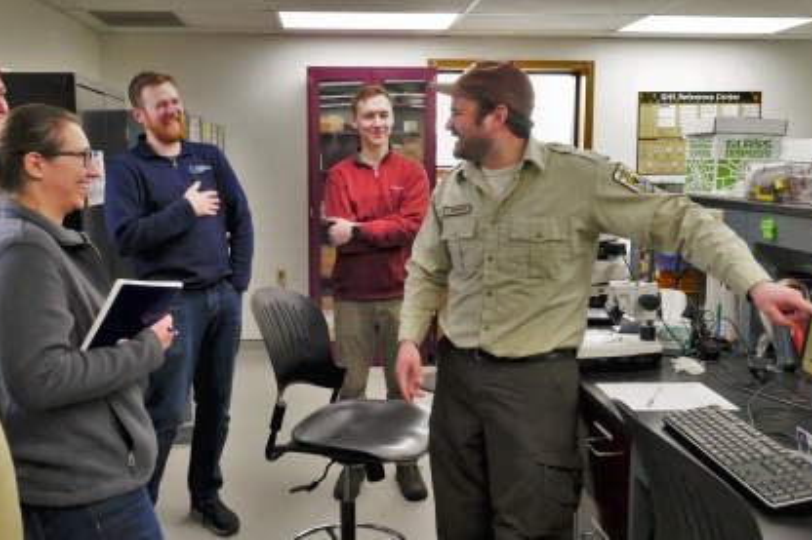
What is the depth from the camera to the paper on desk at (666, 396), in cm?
176.4
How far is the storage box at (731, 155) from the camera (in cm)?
267.4
